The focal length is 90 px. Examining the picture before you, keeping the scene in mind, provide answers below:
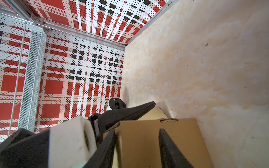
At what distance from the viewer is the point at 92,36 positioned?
547 mm

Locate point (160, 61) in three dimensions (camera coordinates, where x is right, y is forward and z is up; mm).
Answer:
(71, 277, 56)

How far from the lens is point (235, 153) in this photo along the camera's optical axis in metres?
0.123

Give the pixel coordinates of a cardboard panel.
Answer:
(139, 145)

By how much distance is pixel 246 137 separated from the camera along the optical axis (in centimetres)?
11.7

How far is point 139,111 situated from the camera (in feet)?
0.469

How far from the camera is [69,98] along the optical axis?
1.704ft

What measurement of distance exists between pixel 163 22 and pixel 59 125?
12.82 inches

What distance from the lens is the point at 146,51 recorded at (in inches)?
13.83

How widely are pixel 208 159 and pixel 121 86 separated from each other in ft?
1.590

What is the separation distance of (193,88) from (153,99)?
127mm

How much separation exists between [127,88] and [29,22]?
528mm

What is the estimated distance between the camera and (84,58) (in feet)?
1.817

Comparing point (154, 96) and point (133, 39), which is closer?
point (154, 96)

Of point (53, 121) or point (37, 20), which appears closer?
point (37, 20)

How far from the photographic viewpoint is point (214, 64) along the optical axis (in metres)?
0.157

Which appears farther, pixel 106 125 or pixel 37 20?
pixel 37 20

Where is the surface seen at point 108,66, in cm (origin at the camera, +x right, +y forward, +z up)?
(-18.3, 61.7, 9.5)
